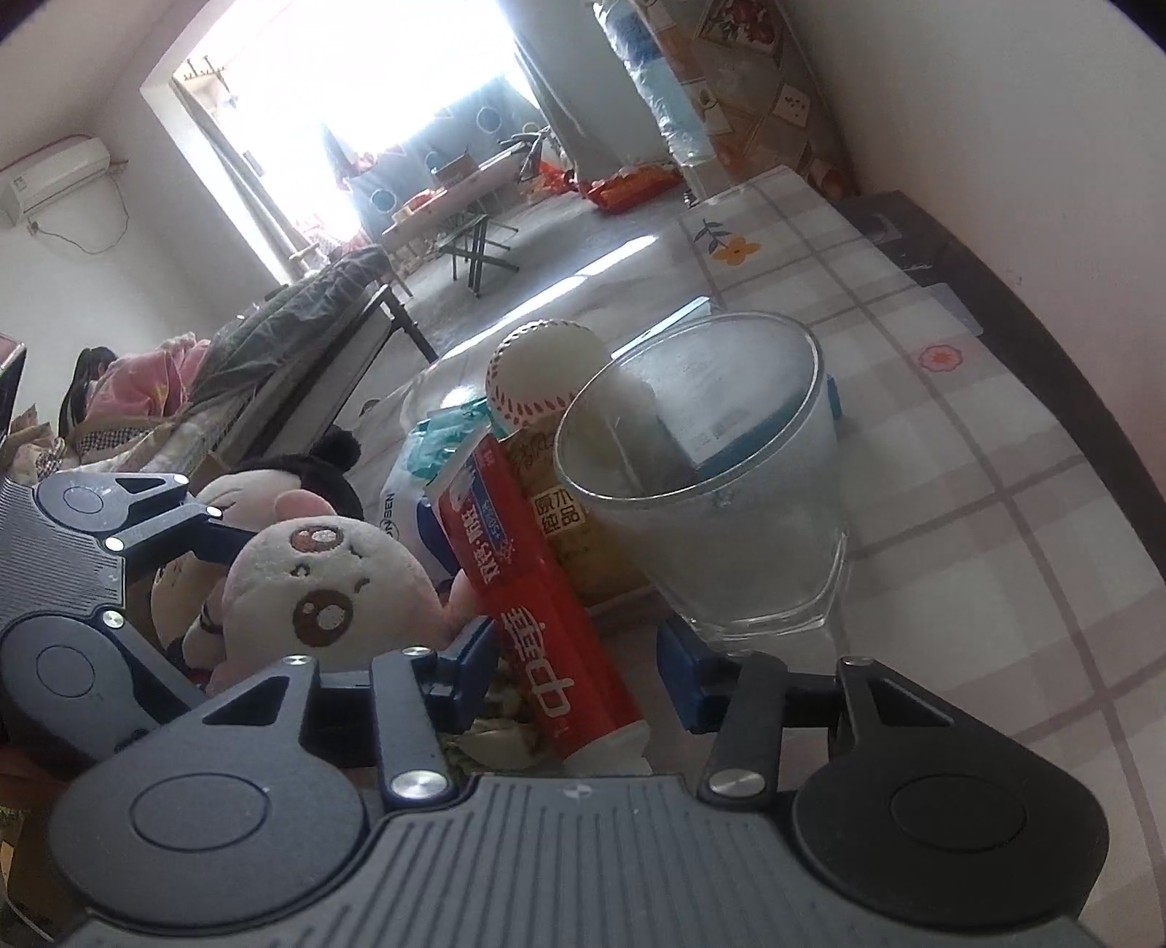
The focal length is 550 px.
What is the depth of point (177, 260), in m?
2.432
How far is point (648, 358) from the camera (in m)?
0.152
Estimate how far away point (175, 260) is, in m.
2.423
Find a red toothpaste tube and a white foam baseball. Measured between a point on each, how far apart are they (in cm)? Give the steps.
Red toothpaste tube: pixel (592, 722), depth: about 13.4 cm
White foam baseball: pixel (544, 363), depth: about 20.9 cm
Difference in the image plane: about 11.3 cm
Depth difference = 20.9 - 13.4 = 7.5 cm
Straight-line distance = sqrt(difference in the image plane^2 + depth difference^2) = sqrt(11.3^2 + 7.5^2) = 13.6 cm
